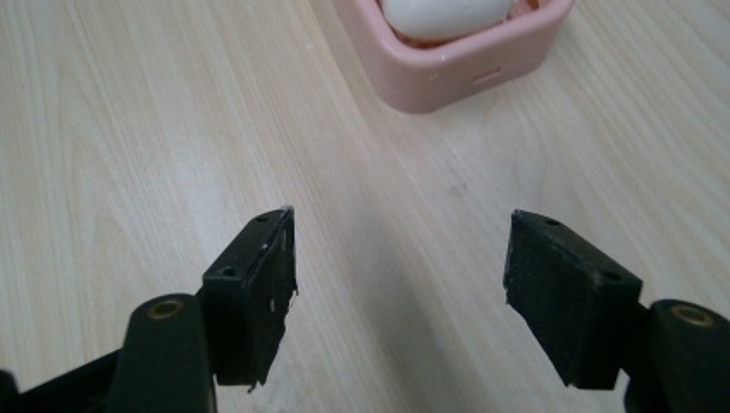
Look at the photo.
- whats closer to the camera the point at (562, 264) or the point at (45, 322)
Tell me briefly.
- Going with the point at (562, 264).
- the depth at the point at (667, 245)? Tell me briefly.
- The point at (667, 245) sits about 150 millimeters away.
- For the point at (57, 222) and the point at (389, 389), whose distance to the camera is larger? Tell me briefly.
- The farther one is the point at (57, 222).
